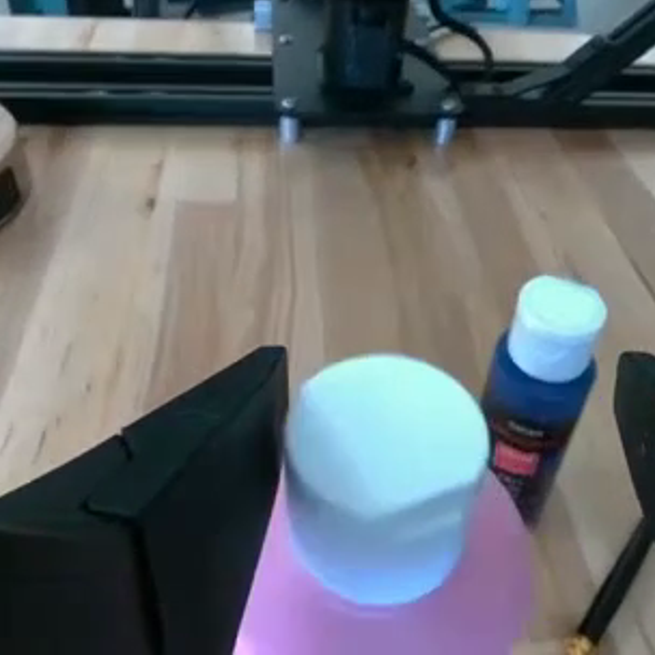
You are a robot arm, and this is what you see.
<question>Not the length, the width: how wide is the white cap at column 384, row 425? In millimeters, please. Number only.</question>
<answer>26</answer>
